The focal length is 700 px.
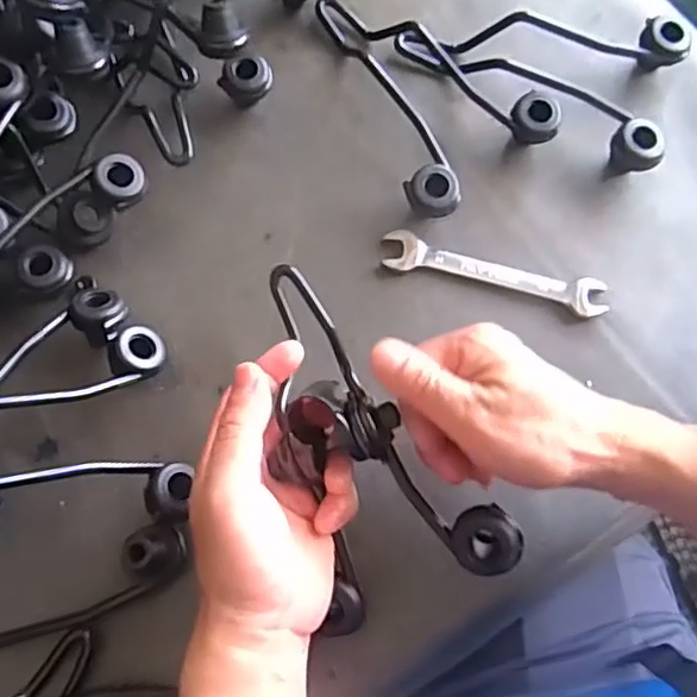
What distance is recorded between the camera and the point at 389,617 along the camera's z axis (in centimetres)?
40.7

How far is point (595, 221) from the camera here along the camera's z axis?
47.1cm

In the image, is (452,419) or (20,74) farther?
(20,74)

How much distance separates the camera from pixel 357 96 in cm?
50.2

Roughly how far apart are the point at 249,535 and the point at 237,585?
22 millimetres

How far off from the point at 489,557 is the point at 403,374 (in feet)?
0.327

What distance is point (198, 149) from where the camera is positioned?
19.56 inches

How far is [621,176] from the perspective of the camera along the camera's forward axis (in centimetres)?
47.9

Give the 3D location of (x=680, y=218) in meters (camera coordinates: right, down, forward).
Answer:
(0.223, -0.087, 0.471)

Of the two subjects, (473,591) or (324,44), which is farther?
(324,44)

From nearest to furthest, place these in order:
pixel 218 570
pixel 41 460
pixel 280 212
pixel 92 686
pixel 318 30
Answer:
pixel 218 570 < pixel 92 686 < pixel 41 460 < pixel 280 212 < pixel 318 30

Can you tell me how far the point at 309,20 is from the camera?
1.740 feet

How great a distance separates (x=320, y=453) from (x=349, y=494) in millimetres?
26

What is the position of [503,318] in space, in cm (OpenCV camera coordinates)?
(10.1, -2.0, 45.7)

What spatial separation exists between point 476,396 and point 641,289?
20.2 centimetres

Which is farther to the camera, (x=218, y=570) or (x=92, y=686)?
(x=92, y=686)

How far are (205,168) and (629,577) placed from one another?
43.6 cm

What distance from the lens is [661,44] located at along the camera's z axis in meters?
0.475

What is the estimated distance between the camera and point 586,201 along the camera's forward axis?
0.477 m

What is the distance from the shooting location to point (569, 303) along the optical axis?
446 mm

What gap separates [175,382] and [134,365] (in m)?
0.033

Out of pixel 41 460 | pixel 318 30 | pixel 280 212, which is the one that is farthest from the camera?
pixel 318 30

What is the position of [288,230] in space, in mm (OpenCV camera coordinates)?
(-41, -80, 474)
